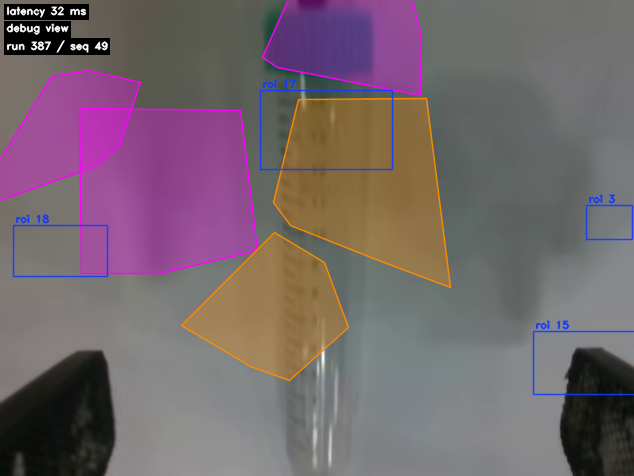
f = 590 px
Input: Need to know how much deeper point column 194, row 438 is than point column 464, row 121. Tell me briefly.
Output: About 1.1 in further away.
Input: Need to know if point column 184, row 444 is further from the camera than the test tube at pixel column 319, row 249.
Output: yes
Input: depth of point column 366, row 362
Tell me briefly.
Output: It's 5.9 in away.
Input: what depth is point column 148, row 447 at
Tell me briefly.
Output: Estimated at 6.3 in.
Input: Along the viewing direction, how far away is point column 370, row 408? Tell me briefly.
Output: 6.0 in or so.
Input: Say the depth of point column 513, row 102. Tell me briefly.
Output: 5.1 in from the camera.
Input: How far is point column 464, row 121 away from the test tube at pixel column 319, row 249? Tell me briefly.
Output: Roughly 1.7 in.
